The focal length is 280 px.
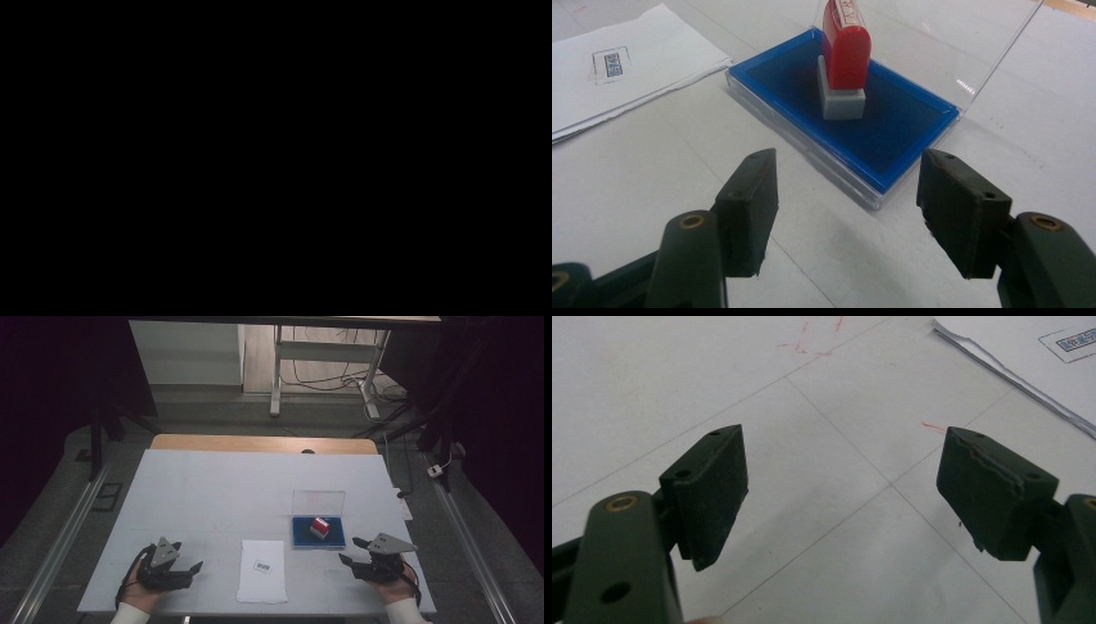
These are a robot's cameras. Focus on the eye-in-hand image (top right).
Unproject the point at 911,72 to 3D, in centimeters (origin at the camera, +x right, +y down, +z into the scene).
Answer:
(7.1, -6.6, 22.5)

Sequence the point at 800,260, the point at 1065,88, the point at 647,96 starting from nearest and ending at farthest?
1. the point at 800,260
2. the point at 647,96
3. the point at 1065,88

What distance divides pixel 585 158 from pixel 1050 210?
26.5 cm

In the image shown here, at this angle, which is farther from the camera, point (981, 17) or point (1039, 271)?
point (981, 17)

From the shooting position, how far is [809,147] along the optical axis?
16.6 cm

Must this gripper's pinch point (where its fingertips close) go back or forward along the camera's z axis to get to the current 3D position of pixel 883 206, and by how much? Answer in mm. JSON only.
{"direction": "forward", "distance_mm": 39}

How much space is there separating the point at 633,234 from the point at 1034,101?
0.275 meters

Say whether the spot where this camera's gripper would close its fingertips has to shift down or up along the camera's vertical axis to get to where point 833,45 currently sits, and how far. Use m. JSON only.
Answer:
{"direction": "up", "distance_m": 0.060}

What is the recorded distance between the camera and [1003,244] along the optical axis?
6.8cm

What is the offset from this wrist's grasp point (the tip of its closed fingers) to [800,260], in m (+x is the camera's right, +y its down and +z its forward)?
(-0.020, 0.044, 0.019)

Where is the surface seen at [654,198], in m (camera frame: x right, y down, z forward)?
(-0.089, 0.024, 0.146)

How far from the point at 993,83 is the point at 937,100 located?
78mm

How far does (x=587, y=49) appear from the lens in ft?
0.711

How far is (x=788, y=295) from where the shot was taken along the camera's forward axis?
122mm

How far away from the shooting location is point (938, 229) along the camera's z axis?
0.285 ft

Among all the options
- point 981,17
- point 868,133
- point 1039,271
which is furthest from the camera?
point 981,17

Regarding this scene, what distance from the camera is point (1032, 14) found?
286 millimetres

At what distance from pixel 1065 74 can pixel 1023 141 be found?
0.343 ft

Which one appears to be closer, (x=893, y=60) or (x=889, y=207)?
(x=889, y=207)

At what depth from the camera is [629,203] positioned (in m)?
0.144

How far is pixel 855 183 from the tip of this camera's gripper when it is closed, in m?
0.039

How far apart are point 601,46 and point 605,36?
0.015m

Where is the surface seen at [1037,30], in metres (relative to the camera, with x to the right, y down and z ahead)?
(0.216, -0.125, 0.280)

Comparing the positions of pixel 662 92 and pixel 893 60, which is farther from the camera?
pixel 893 60

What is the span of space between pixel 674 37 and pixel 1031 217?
0.265 metres

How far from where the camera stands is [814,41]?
0.217 metres

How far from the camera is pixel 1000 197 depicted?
6.9 cm
